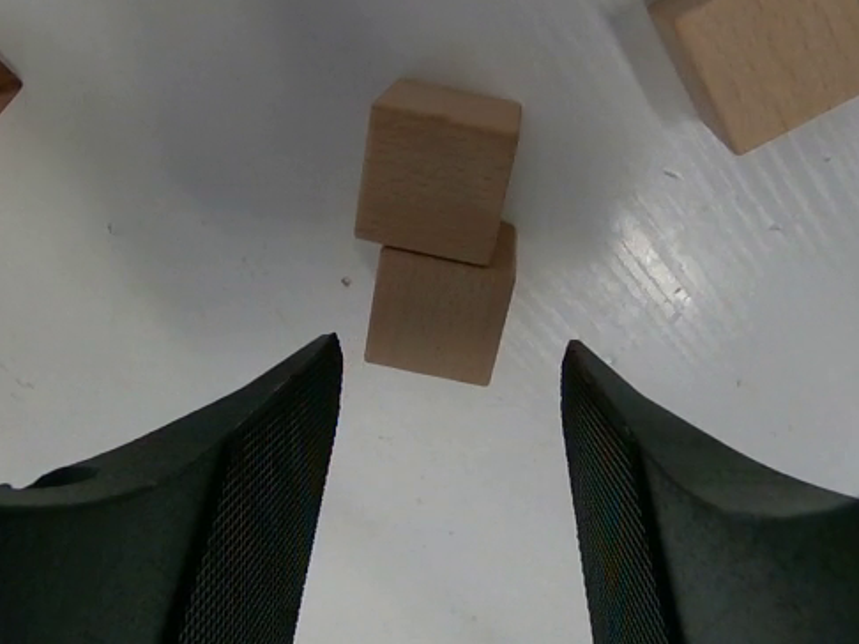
Please find the distance between the tan wooden block near (439, 158) and the gripper's fingertips. Answer in centimeters. About 4.2 cm
